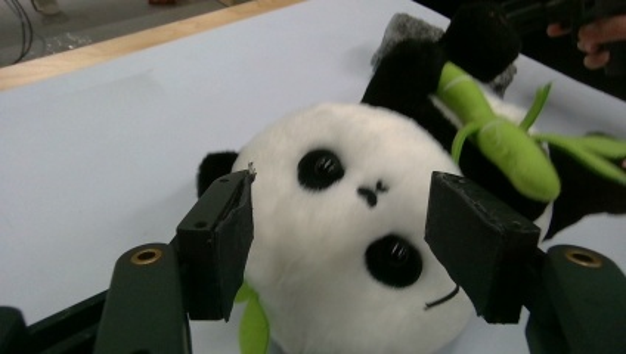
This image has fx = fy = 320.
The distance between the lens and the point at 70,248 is 19cm.
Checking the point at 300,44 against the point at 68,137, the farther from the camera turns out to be the point at 300,44.
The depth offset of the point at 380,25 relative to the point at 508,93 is 6cm.
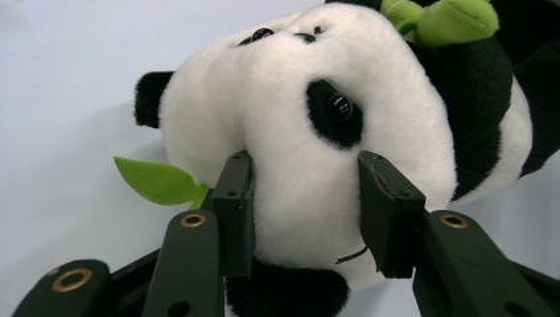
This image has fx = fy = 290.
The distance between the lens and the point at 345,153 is 12cm.
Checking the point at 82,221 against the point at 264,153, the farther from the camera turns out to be the point at 82,221.
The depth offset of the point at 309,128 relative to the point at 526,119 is -3cm.
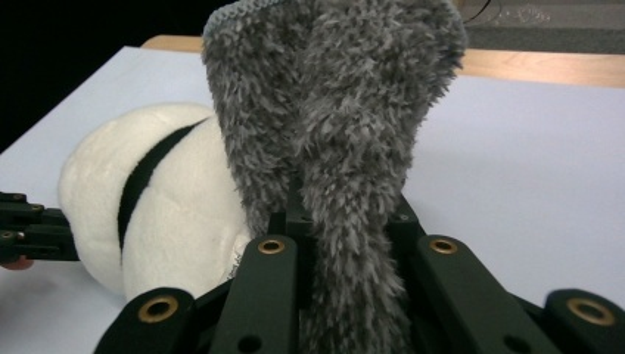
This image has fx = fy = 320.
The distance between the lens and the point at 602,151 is 23cm.
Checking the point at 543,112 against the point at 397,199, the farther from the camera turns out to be the point at 543,112.
